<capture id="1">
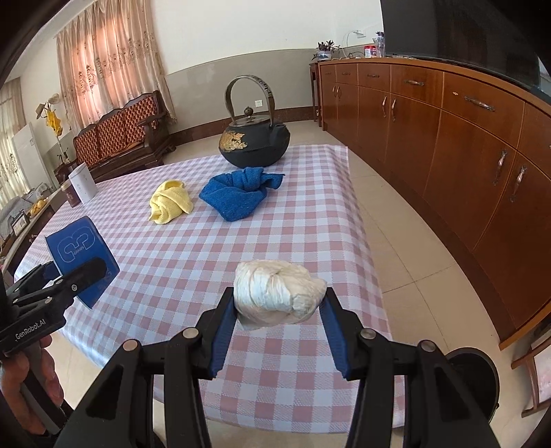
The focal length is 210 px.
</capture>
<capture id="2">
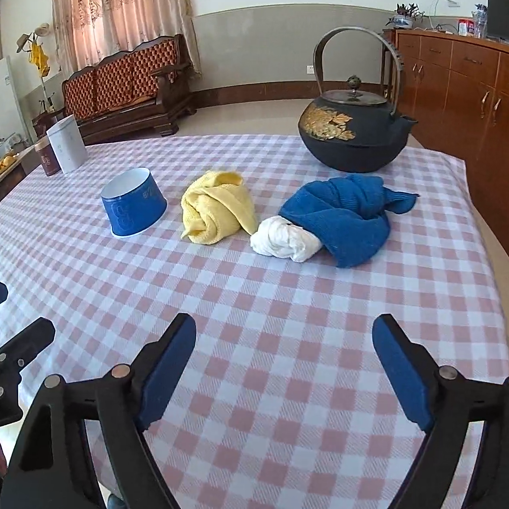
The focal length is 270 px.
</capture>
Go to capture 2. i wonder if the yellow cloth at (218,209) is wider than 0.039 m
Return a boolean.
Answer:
true
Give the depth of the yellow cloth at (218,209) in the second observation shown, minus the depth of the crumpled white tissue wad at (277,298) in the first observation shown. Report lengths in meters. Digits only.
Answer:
0.142
